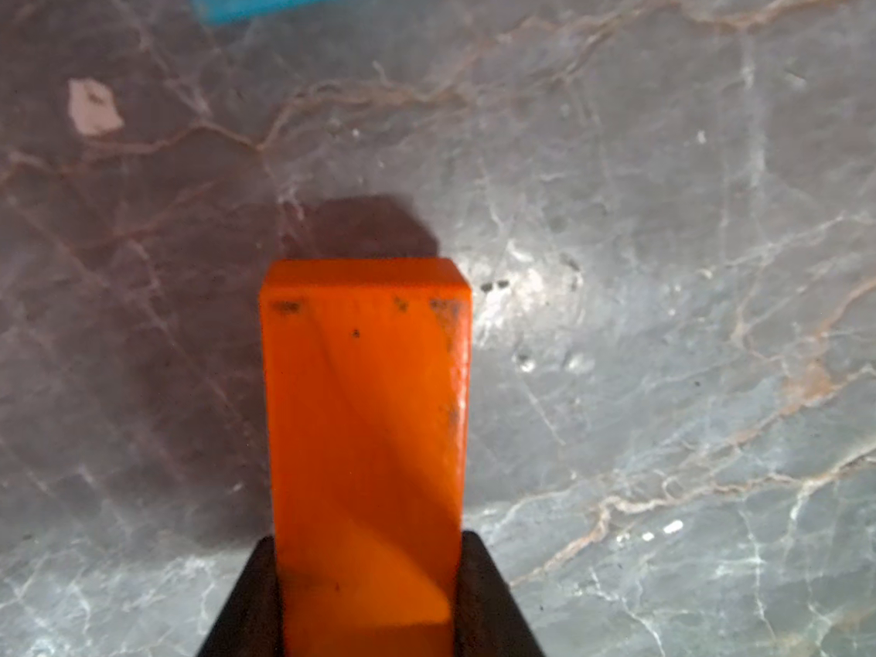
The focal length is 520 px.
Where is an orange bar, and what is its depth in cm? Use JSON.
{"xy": [365, 322], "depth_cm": 6.9}
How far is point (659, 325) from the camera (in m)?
0.096
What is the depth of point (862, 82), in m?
0.084
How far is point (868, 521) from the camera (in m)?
0.124
